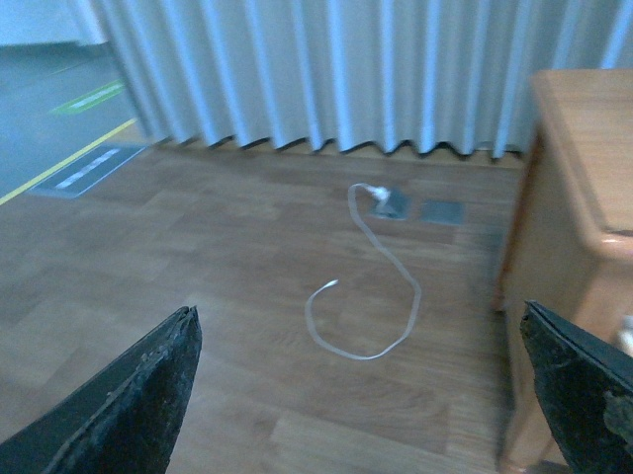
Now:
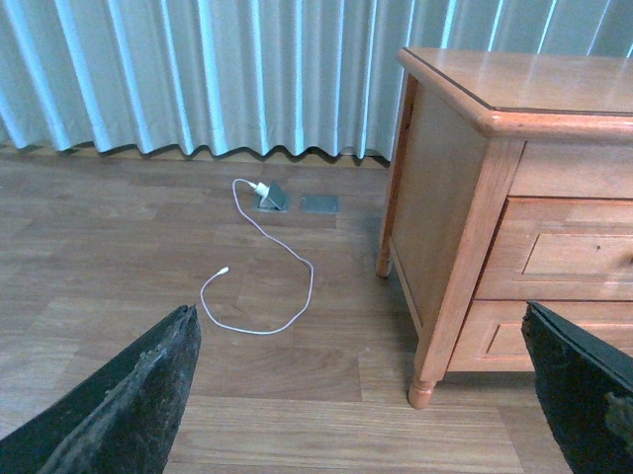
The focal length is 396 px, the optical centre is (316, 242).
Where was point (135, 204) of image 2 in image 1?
[264, 203]
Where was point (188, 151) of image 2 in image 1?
[316, 146]
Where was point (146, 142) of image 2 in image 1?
[279, 137]
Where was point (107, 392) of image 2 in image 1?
on the gripper
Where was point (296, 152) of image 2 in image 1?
[423, 149]
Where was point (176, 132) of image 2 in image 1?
[306, 128]
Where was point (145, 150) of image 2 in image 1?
[278, 145]
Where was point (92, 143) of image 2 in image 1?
[234, 137]
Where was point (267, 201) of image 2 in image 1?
[384, 207]
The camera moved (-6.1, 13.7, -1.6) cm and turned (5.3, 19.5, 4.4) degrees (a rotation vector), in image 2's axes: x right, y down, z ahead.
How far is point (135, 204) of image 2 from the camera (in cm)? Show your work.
In image 1: (264, 203)
Lens distortion: small
With the camera's turn undone = (264, 203) rotated by (-5.3, -19.5, -4.4) degrees = (113, 248)
Parallax in y = 248 - 204 = 44 px
Pixels from centre = 248 - 242 = 6 px
Depth = (focal length * move down - pixels from centre * move ahead) / parallax = (396 * 13.7 - 6 * (-1.6)) / 44 = (5425.2 - (-9.6)) / 44 = 5434.8 / 44 = 123.5 cm
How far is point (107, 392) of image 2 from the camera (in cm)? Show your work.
In image 1: it moves with the camera, so can't triangulate
Depth: about 6.8 cm
